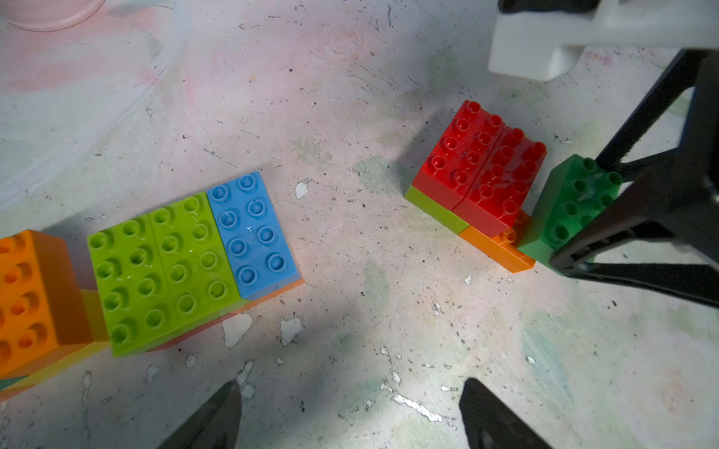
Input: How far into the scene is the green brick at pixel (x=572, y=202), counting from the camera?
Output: 141 mm.
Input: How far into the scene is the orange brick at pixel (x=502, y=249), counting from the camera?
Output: 168 mm.
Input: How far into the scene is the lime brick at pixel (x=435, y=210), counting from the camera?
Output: 180 mm.
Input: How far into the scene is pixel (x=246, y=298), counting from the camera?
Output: 135 mm.
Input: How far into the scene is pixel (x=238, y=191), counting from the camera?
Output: 145 mm.
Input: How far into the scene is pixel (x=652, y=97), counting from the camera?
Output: 120 mm.
